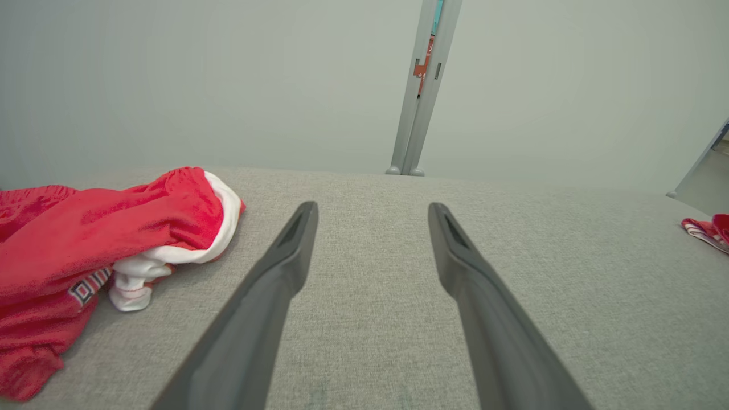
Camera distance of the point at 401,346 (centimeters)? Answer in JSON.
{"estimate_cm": 18.2}
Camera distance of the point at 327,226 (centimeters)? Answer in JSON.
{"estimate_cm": 27.4}
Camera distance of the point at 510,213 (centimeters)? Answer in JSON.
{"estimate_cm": 34.6}
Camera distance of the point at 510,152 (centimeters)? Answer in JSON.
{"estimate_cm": 74.5}
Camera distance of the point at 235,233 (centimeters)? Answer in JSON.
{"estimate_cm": 25.1}
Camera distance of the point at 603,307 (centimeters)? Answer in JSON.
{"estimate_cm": 23.2}
